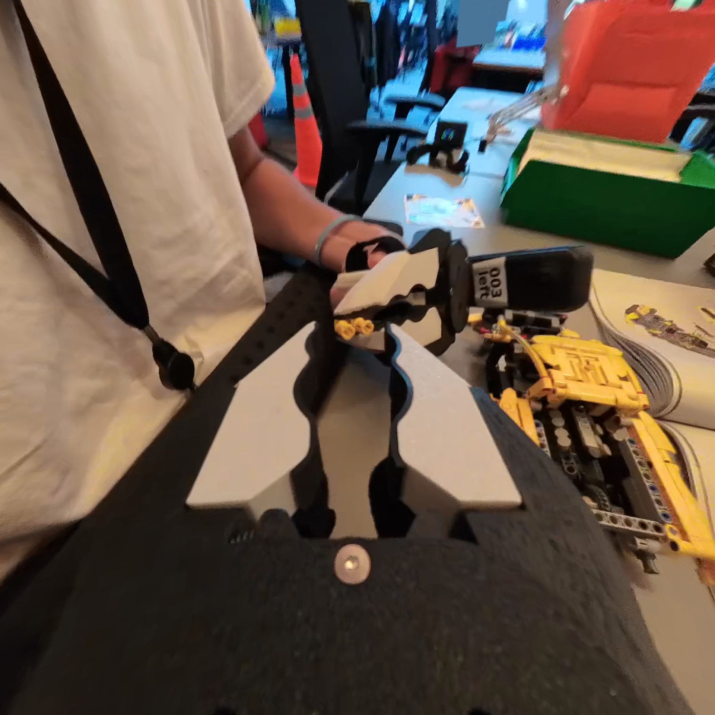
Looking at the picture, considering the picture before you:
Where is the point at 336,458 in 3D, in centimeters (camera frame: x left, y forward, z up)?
(1.6, 23.4, -7.9)

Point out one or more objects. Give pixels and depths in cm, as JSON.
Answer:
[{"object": "open instruction booklet", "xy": [657, 313], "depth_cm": 37.5}, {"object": "white shirt", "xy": [135, 174], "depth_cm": 20.5}, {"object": "green bin", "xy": [603, 197], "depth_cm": 44.2}, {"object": "red container", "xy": [634, 66], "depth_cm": 70.4}, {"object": "orange cone", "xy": [305, 116], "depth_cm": 197.3}]

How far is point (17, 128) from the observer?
0.147 meters

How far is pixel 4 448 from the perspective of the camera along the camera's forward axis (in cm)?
16.1

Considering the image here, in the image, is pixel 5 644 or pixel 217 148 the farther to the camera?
pixel 217 148

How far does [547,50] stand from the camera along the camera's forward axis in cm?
84.4

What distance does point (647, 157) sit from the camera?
53.5cm

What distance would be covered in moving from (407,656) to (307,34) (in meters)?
1.223

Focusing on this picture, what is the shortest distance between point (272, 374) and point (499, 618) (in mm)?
81

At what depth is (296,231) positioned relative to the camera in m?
0.374

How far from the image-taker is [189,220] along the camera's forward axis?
0.835 ft

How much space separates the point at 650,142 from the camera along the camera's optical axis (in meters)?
0.792

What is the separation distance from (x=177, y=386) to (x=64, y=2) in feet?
0.728

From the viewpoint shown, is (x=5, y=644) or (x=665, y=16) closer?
(x=5, y=644)

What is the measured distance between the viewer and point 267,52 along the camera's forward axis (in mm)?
3667

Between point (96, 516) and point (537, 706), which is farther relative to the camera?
point (96, 516)

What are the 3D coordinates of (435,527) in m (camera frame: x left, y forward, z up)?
(-0.015, 0.058, -0.033)

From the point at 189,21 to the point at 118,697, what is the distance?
0.348 metres
